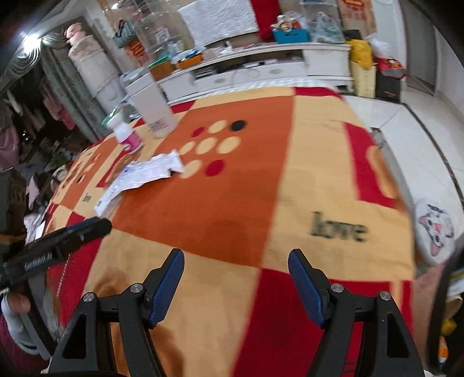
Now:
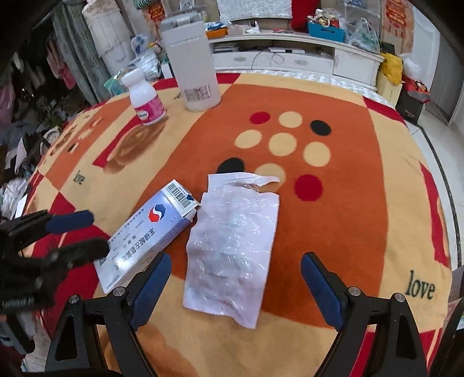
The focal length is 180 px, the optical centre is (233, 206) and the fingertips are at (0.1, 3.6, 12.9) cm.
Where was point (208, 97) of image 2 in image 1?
[166, 126]
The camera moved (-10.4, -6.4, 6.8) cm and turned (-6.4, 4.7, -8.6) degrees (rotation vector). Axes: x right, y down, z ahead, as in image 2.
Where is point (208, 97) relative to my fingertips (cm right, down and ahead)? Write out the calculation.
In image 1: (166, 126)
Lens distortion: too large to triangulate
Estimated depth ~ 24.5 cm
Right of the camera ~ -4.0 cm
Down from the camera ~ -17.2 cm
Offset = (right, down, depth) - fingertips = (-4.0, -17.2, 24.5) - (0.1, 3.6, 12.9) = (-4.1, -20.8, 11.6) cm
Between the fingers? no
